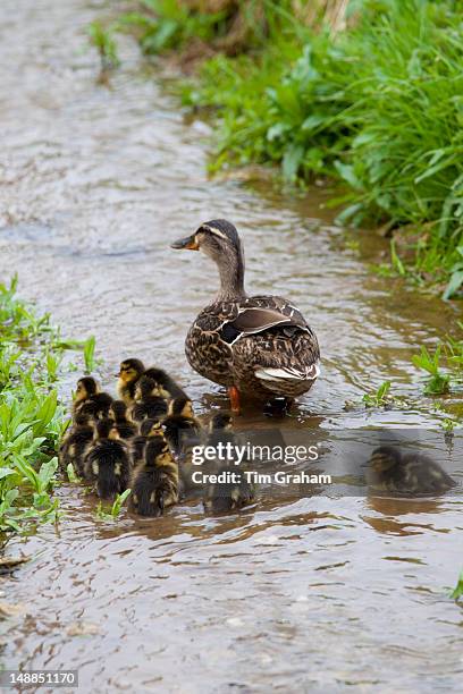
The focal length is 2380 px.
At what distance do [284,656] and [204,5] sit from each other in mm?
17580

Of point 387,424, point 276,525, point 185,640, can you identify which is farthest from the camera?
point 387,424

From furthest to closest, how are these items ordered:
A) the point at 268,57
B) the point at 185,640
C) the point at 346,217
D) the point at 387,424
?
the point at 268,57
the point at 346,217
the point at 387,424
the point at 185,640

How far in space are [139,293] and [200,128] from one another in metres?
6.50

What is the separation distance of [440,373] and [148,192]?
21.5 ft

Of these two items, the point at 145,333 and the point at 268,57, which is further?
the point at 268,57

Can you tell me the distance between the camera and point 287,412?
37.9ft

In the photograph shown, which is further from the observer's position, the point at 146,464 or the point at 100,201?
the point at 100,201

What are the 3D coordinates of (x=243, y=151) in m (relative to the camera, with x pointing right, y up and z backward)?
(0.09, 1.55, -18.87)

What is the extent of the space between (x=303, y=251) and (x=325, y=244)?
0.98ft

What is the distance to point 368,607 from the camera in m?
7.75

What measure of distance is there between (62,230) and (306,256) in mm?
2032

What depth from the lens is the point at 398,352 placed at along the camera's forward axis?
12609 millimetres

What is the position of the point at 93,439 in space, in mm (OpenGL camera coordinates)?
(-598, -401, -10312)

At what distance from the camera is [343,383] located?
11.9 meters

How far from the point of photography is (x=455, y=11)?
16.7m

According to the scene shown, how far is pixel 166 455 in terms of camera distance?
388 inches

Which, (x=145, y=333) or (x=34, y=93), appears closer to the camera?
(x=145, y=333)

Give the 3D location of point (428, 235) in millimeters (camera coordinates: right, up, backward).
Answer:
(1242, 705, -15000)

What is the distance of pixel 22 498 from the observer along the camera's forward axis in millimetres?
9617

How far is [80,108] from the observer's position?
864 inches

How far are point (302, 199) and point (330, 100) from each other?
2.47 ft

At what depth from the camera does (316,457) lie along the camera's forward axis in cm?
1034
